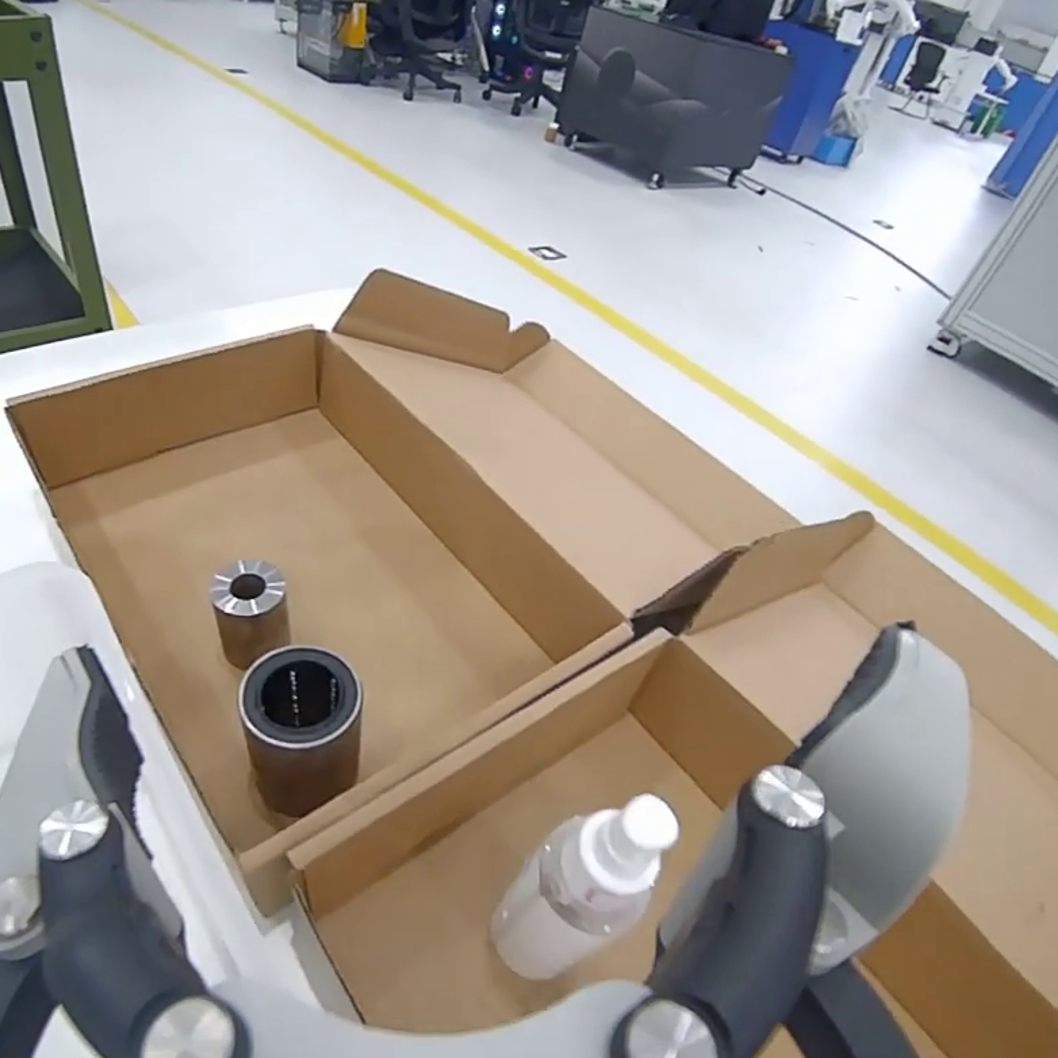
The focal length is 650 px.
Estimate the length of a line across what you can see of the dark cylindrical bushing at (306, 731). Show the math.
True span ~ 4.6 cm
Edges: (244, 731), (360, 731)
Apparent span = 360 - 244 = 116 px
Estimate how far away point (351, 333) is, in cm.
47.1
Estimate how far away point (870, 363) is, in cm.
206.0
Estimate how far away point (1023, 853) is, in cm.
29.3
